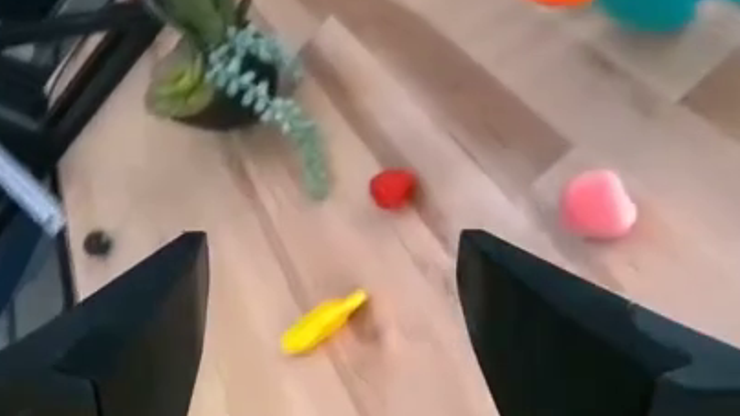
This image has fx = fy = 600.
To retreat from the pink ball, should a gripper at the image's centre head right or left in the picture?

Left.

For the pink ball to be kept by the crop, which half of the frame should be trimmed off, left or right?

Left.

